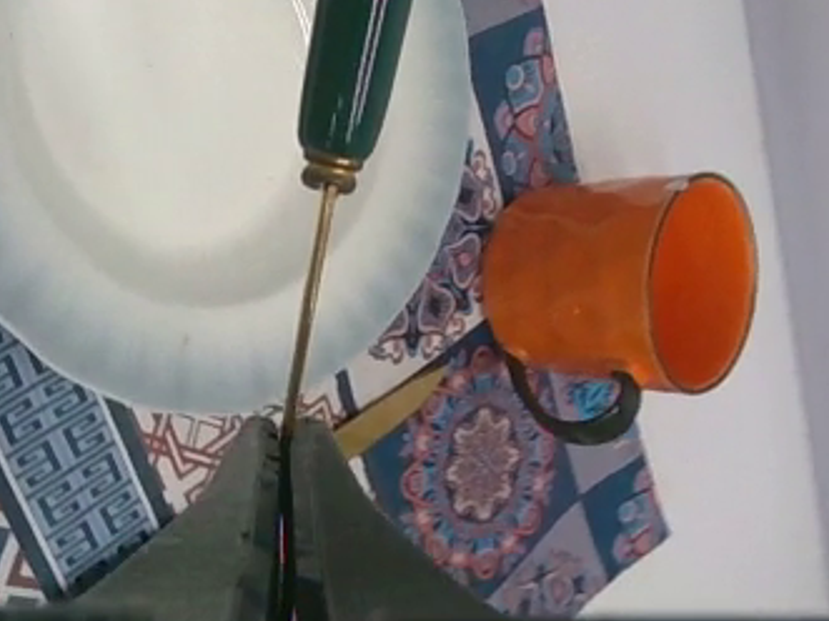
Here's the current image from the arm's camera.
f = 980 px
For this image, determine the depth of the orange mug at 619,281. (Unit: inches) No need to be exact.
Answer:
15 in
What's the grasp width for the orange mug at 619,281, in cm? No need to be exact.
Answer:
11 cm
